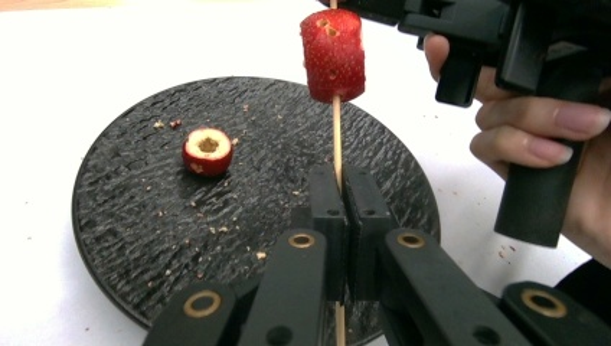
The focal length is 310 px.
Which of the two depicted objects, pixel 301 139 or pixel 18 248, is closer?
pixel 18 248

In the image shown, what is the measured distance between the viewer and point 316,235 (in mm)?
73

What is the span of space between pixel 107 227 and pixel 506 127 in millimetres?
185

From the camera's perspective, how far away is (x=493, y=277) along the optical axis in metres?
0.199

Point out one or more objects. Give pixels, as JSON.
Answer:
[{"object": "skewer", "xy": [337, 136]}]

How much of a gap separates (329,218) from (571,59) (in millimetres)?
126

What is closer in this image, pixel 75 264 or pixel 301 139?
pixel 75 264

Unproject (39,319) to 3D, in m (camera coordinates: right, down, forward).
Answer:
(-0.114, 0.062, 0.133)

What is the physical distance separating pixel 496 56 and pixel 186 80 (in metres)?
0.233

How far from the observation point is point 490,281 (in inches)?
7.72

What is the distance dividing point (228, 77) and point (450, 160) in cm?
20.2

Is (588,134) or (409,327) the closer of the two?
(409,327)

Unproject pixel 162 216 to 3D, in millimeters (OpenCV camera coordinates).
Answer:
(-75, 23, 164)

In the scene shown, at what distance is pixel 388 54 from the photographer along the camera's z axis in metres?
0.408

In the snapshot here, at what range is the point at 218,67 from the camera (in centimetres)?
29.9

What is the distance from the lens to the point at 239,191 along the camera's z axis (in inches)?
7.53

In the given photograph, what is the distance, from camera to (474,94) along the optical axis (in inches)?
5.94

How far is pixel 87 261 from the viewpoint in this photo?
0.429 feet
